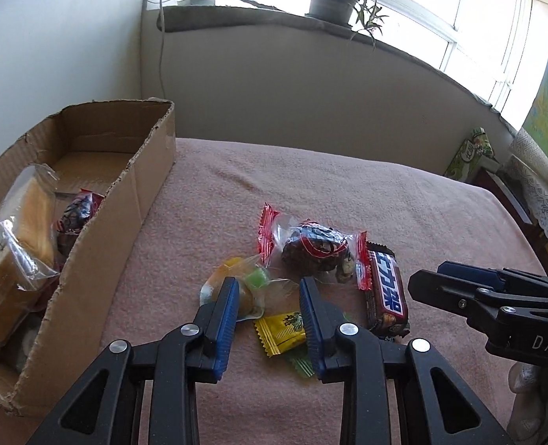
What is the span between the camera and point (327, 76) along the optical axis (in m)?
0.571

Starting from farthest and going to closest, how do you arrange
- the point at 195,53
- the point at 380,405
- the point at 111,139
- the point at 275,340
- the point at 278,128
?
the point at 278,128 → the point at 195,53 → the point at 111,139 → the point at 275,340 → the point at 380,405

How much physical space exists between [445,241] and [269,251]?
0.681 ft

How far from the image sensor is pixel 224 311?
90mm

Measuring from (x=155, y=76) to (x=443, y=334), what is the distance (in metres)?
0.772

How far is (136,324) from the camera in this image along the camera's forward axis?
11.9cm

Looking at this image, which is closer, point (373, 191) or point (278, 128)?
point (373, 191)

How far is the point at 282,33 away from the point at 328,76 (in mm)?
176

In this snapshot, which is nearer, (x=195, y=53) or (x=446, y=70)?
(x=195, y=53)

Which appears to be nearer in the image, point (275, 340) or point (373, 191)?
point (275, 340)

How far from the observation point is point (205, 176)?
8.71 inches

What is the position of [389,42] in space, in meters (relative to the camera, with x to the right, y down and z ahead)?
(0.712, -1.094, 1.045)

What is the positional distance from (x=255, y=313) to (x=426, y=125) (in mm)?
880

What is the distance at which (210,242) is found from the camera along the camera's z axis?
0.564ft

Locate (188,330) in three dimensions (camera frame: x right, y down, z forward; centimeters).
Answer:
(-3.0, 3.8, 7.6)

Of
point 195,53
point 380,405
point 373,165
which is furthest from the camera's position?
point 195,53

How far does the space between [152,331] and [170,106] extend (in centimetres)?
18.6

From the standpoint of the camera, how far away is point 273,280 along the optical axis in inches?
5.53

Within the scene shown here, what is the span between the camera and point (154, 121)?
0.667ft

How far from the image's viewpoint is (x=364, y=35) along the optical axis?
481 mm

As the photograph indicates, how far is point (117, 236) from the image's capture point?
0.122 m

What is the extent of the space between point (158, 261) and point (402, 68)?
785mm

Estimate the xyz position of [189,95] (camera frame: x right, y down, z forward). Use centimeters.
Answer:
(-23.2, -35.1, 57.1)
